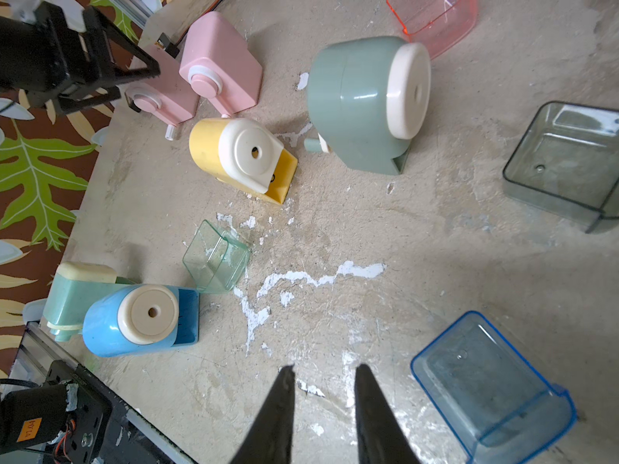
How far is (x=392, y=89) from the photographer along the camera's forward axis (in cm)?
13.9

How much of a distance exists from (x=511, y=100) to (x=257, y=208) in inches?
9.35

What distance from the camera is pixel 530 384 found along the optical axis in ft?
0.45

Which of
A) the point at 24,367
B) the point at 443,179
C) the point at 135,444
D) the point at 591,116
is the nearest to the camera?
the point at 591,116

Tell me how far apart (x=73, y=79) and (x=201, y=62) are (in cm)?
12.3

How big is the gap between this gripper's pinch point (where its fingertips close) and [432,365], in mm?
108

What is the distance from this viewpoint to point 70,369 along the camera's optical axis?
41.8cm

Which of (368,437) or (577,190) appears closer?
(368,437)

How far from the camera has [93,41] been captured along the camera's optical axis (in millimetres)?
269

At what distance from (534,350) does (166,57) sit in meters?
0.50

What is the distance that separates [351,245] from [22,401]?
0.43m

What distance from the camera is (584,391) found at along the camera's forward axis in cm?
12.7

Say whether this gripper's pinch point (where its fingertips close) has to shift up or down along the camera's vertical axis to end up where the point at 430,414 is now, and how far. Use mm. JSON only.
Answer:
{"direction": "down", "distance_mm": 57}

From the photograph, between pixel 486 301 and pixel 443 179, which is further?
pixel 443 179

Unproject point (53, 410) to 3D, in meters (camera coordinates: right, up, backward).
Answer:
(-0.326, -0.213, -0.349)

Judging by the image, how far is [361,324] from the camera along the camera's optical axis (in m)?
0.20

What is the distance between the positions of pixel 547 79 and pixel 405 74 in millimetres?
117

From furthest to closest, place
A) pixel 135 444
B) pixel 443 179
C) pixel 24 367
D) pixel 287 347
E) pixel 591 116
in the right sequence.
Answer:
pixel 24 367 > pixel 135 444 > pixel 287 347 > pixel 443 179 > pixel 591 116

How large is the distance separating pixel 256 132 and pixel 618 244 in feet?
0.78

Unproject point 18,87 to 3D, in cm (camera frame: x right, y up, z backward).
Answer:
(-27.9, 13.0, -26.4)

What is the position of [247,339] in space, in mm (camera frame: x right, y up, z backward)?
(-58, -96, -253)

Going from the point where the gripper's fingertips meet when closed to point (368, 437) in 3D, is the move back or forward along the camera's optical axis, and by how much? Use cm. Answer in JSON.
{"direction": "back", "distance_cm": 2.9}

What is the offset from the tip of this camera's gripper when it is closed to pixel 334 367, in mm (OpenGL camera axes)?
(14, -47, -105)

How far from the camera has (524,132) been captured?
169 mm

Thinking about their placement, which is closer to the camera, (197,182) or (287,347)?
(287,347)

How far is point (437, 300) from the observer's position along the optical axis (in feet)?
0.57

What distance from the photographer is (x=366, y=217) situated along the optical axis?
21.6cm
